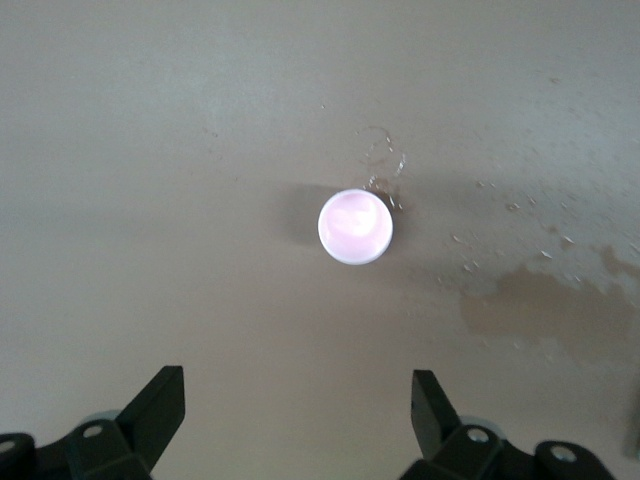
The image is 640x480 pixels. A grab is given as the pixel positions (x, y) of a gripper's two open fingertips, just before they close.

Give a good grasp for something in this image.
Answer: [[316, 226], [393, 219]]

